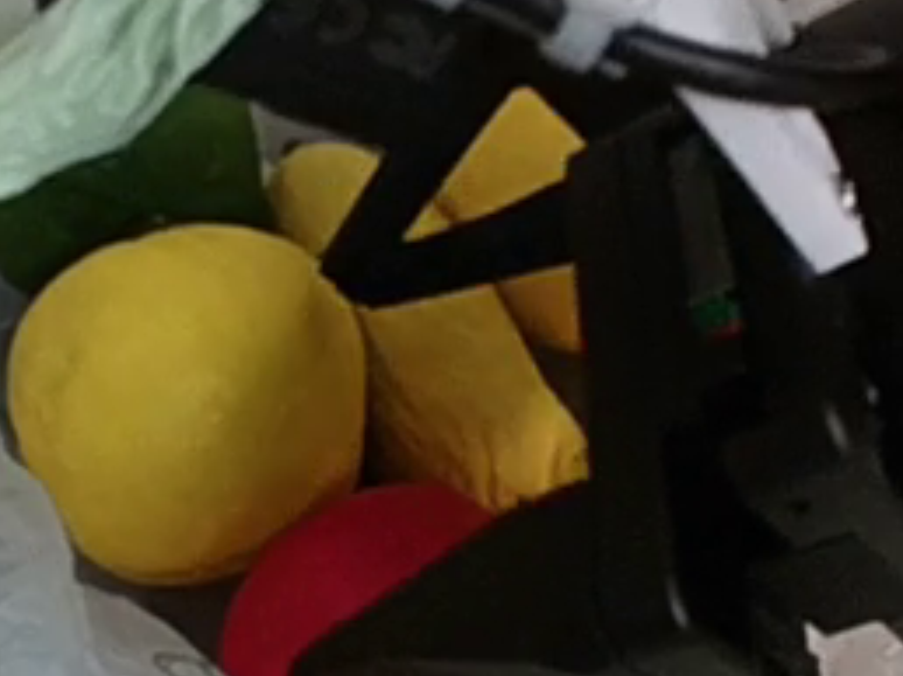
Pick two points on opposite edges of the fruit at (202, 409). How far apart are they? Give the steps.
Physical span ≈ 6.4 cm
Opposite edges: (104, 251), (278, 530)
Apparent span = sqrt((278 - 104)^2 + (530 - 251)^2) = 329 px
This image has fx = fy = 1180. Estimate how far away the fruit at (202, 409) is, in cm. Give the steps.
Depth = focal length * physical span / apparent span = 1180 * 6.4 / 329 = 23.0 cm
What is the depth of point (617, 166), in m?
0.144
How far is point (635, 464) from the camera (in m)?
0.124
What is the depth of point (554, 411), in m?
0.259
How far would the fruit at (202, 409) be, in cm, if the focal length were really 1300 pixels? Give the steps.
Depth = focal length * physical span / apparent span = 1300 * 6.4 / 329 = 25.3 cm
